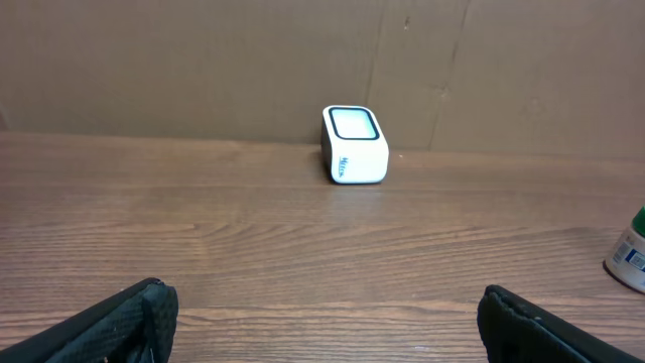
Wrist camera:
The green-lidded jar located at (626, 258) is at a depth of 36.3 centimetres.
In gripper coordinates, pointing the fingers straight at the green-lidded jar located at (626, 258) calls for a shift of 33.9 centimetres to the right and 16.4 centimetres down.
